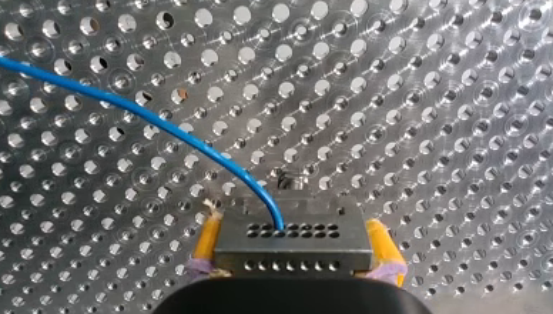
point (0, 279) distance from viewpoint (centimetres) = 30
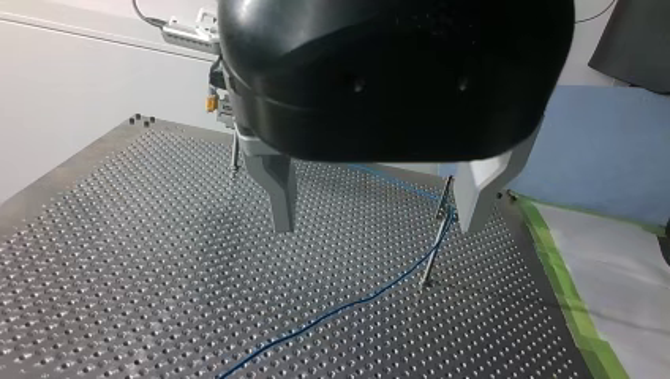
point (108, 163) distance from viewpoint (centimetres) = 81
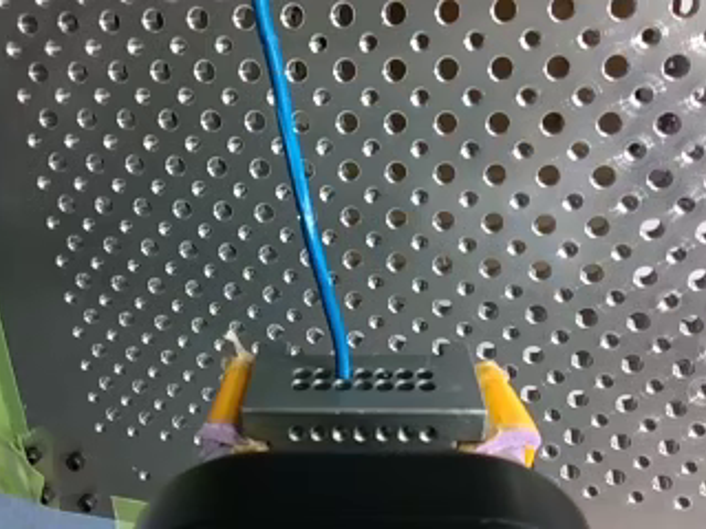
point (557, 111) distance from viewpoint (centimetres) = 25
